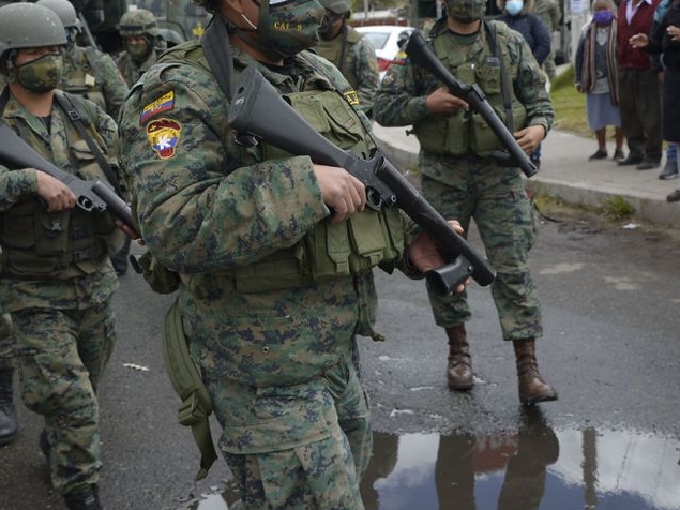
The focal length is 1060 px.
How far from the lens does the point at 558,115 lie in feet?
47.1

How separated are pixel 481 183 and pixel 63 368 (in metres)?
2.20

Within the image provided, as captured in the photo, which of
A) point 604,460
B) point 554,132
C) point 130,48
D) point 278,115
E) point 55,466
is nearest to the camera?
point 278,115

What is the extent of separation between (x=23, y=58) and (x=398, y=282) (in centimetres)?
378

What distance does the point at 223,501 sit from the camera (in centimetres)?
401

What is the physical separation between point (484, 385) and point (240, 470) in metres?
2.69

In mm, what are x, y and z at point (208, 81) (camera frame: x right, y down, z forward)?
(-320, -420, 2531)

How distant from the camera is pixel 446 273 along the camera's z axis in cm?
284

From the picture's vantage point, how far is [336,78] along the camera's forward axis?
2.87 m

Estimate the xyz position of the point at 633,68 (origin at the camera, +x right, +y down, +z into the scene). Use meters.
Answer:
(2.69, -1.72, 9.78)

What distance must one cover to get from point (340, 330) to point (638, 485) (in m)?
1.85

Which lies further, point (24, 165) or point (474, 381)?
point (474, 381)

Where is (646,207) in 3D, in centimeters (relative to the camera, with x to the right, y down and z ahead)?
(241, -38, 850)

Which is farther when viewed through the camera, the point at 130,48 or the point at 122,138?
the point at 130,48

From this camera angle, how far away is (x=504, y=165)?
192 inches

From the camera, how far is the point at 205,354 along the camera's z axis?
2.69 metres

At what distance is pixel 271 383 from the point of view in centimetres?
258

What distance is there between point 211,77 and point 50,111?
1.74 metres

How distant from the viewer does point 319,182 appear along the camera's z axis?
239 centimetres

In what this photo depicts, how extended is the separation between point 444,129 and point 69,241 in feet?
6.27

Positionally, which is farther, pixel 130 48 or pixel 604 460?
pixel 130 48

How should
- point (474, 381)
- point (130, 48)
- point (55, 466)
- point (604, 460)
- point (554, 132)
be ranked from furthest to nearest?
point (554, 132)
point (130, 48)
point (474, 381)
point (604, 460)
point (55, 466)

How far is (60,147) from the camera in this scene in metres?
3.97
